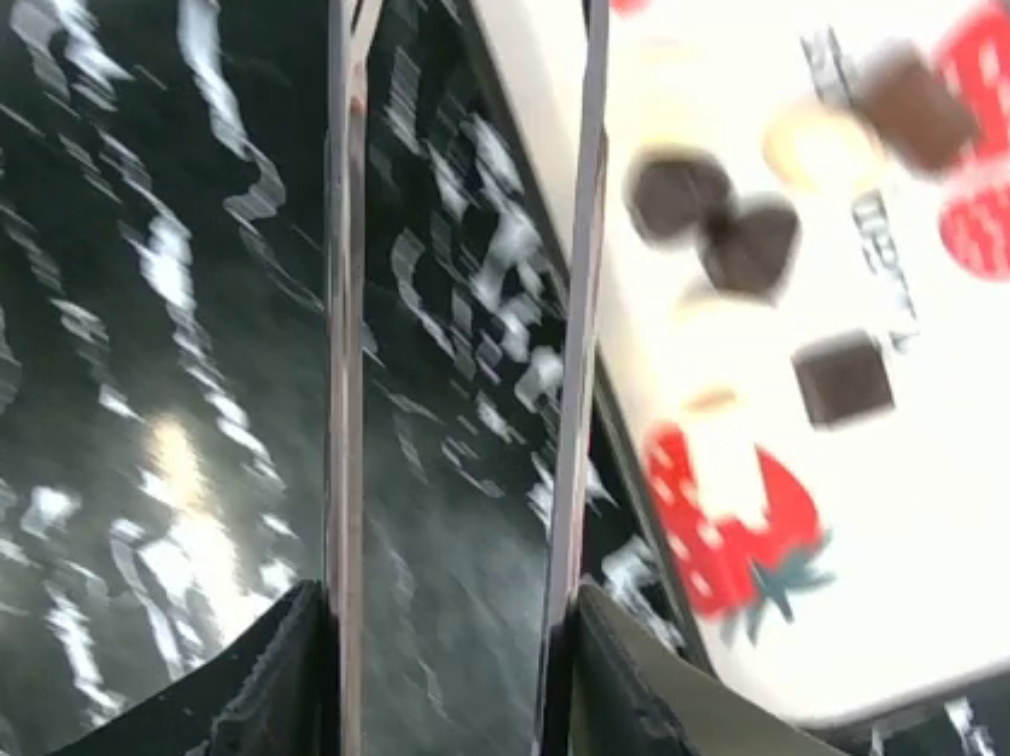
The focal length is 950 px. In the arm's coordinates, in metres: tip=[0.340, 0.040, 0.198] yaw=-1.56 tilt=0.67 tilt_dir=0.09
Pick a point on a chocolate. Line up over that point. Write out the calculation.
Chocolate: at (842, 373)
Where the gripper would land: (486, 425)
Error right in the image ≈ 0.120 m
Error up in the image ≈ 0.019 m
Image right, in the arm's axes = (cos(yaw), sin(yaw)) = (cos(-1.56), sin(-1.56)) = (0.011, -1.000)
Image up, in the arm's axes = (-sin(yaw), cos(yaw)) = (1.000, 0.011)
Move = error right × image right + error up × image up = 0.120 × (0.011, -1.000) + 0.019 × (1.000, 0.011) = (0.020, -0.120) m
Goal = tip + move = (0.340, 0.040) + (0.020, -0.120) = (0.360, -0.080) m
Distance to move = √(0.020² + (-0.120)²) = 0.122 m
Already lined up (within 0.02 m)? 0.122 ≥ 0.02, so no
